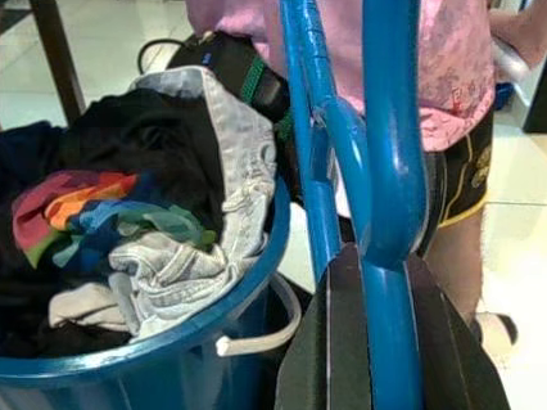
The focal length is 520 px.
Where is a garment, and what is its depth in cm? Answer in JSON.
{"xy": [34, 233], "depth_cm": 37.5}
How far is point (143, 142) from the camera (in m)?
0.49
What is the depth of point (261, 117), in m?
0.49
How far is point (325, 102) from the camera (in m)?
0.10
